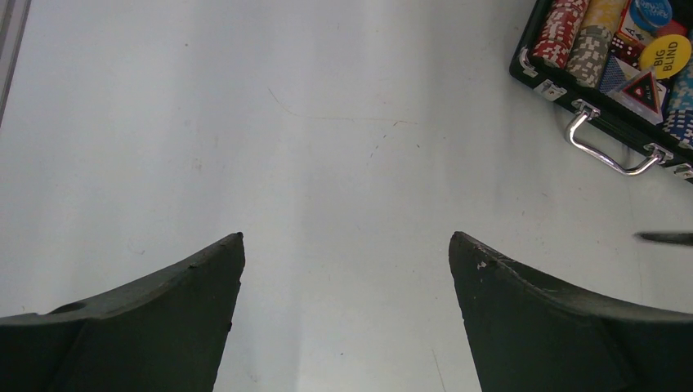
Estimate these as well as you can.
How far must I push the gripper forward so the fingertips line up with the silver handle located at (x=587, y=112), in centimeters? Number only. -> 24.7
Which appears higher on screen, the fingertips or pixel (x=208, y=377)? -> the fingertips
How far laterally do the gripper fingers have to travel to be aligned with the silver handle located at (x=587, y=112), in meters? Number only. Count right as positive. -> 0.275
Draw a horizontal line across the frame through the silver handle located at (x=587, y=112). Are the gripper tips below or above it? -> below
